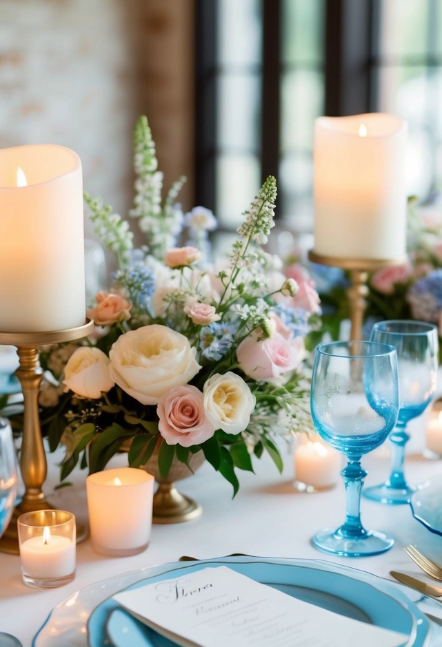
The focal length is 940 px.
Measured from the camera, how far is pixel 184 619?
0.82m

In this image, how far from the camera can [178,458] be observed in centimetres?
112

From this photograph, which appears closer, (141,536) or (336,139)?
(141,536)

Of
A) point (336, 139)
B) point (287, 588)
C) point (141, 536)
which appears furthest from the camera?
point (336, 139)

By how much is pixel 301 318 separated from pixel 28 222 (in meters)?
0.42

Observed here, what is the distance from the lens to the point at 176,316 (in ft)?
4.04

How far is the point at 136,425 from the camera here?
3.83 feet

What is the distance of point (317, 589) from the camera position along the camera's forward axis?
896 mm

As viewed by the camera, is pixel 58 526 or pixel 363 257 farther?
pixel 363 257

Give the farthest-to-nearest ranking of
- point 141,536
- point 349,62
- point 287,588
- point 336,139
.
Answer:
point 349,62
point 336,139
point 141,536
point 287,588

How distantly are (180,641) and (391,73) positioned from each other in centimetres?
415

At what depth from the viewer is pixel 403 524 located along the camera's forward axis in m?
1.17

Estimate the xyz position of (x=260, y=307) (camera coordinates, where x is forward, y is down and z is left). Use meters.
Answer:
(1.19, -0.02, -0.05)

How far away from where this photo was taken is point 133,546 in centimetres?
108

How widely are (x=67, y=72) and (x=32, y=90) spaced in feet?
0.85

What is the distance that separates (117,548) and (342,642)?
0.37 meters

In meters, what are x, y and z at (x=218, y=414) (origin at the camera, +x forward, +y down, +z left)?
(1.08, 0.10, 0.00)

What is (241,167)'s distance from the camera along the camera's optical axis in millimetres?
5271

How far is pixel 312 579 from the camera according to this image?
91 cm

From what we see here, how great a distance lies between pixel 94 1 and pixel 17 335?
4.31 m

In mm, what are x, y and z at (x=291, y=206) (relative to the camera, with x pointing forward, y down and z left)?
(5055, -631, -378)

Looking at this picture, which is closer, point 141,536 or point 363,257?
point 141,536

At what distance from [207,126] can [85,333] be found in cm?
439
